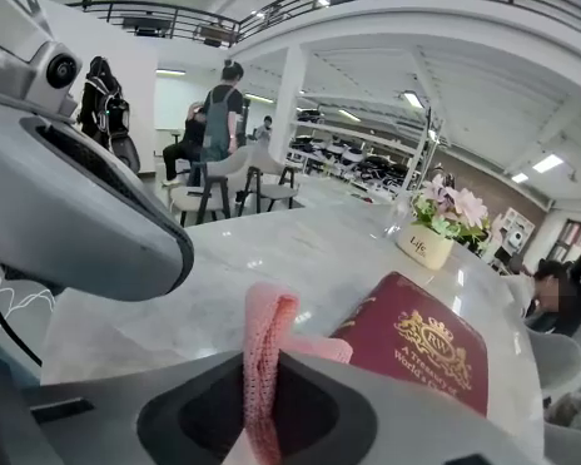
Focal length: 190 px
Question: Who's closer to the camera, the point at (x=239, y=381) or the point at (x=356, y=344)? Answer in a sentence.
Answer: The nearer one is the point at (x=239, y=381).

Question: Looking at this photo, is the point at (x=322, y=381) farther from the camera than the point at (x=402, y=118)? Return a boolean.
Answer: False

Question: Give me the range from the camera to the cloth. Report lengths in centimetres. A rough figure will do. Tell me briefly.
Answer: 8 cm.

